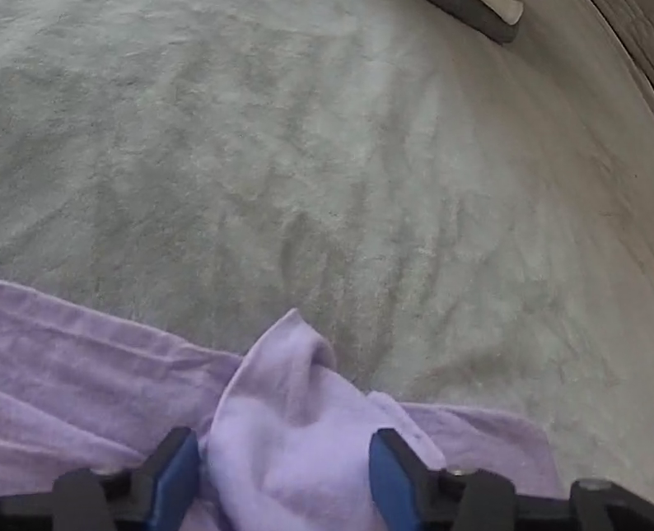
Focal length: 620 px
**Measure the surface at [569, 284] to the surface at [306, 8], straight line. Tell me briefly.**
Just about 20.5 cm.

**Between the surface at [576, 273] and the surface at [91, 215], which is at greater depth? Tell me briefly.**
The surface at [576, 273] is the more distant one.

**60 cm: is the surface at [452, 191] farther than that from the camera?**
Nope.

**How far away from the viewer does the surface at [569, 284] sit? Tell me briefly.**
Close to 30.9 cm.

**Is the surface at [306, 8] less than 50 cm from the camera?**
Yep.

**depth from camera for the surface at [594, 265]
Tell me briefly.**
The surface at [594, 265] sits about 33.5 cm away.

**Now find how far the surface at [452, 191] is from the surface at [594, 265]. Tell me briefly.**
10.8 cm

